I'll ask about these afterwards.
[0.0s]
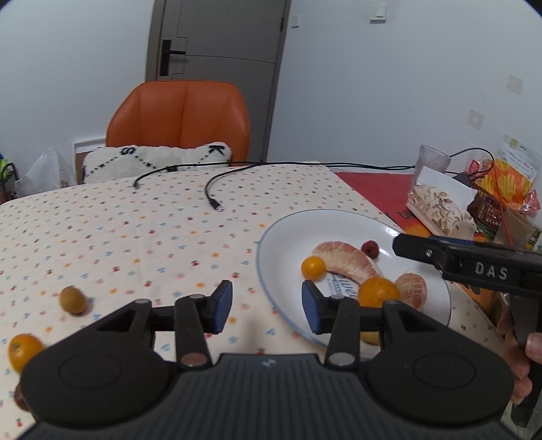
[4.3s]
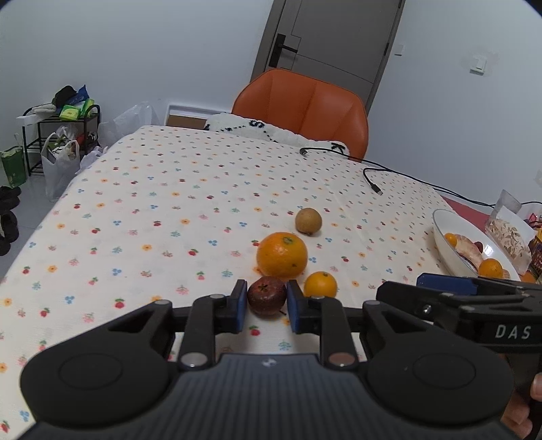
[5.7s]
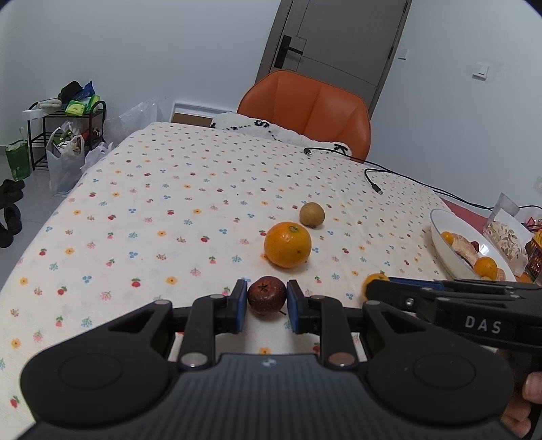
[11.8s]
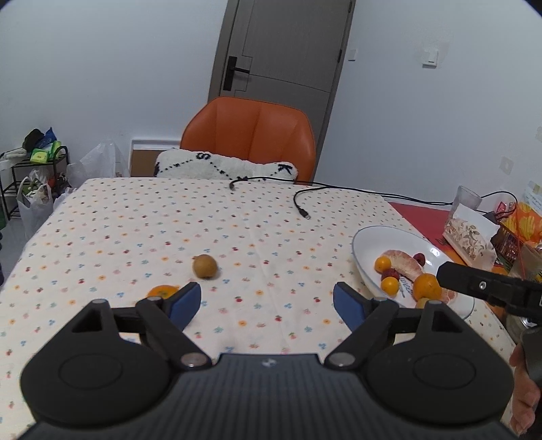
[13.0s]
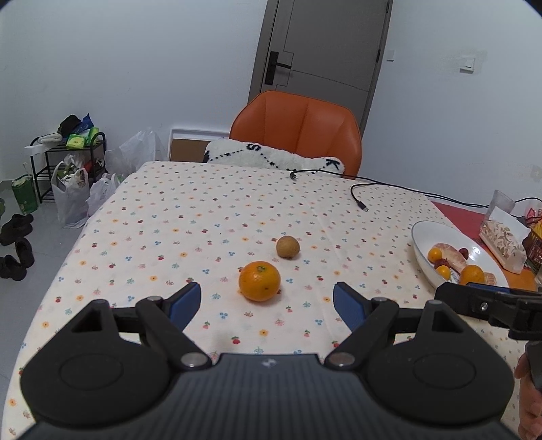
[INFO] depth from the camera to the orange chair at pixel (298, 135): 35.8 inches
